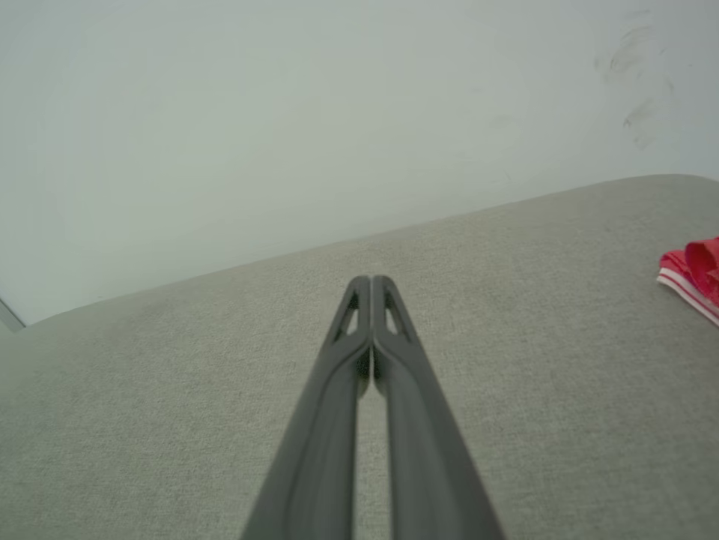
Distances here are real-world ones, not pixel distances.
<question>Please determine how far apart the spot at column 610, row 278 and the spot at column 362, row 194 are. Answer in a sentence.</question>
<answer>The segment joining the spot at column 610, row 278 and the spot at column 362, row 194 has a length of 44.2 centimetres.</answer>
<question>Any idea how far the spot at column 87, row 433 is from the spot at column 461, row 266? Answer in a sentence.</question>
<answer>A straight line from the spot at column 87, row 433 to the spot at column 461, row 266 would be 35.8 centimetres long.</answer>
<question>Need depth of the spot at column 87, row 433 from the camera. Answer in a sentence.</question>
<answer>The spot at column 87, row 433 appears at a camera distance of 30.5 centimetres.</answer>
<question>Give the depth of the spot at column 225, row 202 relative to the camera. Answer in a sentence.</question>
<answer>The spot at column 225, row 202 lies at roughly 69.1 centimetres from the camera.</answer>
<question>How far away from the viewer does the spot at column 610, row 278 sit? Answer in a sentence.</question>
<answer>The spot at column 610, row 278 has a depth from the camera of 28.0 centimetres.</answer>
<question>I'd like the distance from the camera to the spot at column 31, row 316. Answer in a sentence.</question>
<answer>From the look of it, the spot at column 31, row 316 is 92.0 centimetres from the camera.</answer>
